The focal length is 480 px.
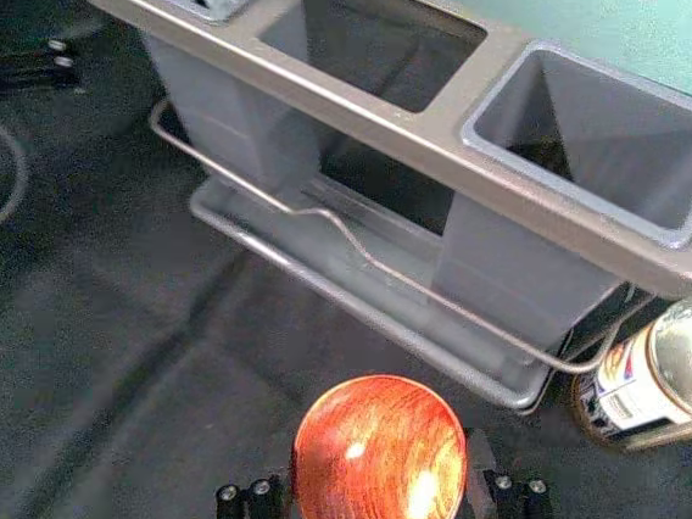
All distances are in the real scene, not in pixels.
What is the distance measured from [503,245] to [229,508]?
11.7 centimetres

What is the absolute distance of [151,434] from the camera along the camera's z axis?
258mm

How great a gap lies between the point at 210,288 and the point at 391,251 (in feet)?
0.369

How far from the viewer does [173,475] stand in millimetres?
249

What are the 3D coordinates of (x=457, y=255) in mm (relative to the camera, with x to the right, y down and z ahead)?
(44, -2, 188)

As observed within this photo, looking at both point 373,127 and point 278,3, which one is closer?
point 373,127

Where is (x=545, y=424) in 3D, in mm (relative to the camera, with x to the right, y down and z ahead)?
(105, 87, 251)

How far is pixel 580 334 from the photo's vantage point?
10.77 inches

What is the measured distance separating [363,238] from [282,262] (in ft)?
0.180

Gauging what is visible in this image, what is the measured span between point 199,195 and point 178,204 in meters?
0.029

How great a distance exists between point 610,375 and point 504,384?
0.052 meters

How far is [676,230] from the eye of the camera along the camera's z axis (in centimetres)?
11.8

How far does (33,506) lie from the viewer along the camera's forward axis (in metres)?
0.244

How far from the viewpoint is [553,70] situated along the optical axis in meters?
0.155

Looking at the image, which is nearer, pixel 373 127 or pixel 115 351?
pixel 373 127

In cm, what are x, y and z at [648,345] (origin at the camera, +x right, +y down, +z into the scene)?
(11.7, 3.3, 18.4)

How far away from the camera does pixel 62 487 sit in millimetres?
248

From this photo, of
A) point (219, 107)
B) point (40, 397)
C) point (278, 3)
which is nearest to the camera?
point (278, 3)

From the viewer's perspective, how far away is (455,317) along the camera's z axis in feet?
0.828

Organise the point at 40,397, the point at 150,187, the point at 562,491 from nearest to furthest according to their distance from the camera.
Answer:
the point at 562,491 → the point at 40,397 → the point at 150,187

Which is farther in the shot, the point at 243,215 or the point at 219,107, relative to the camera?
the point at 243,215

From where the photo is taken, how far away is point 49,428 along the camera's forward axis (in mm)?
261

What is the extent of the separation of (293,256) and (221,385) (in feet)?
0.281
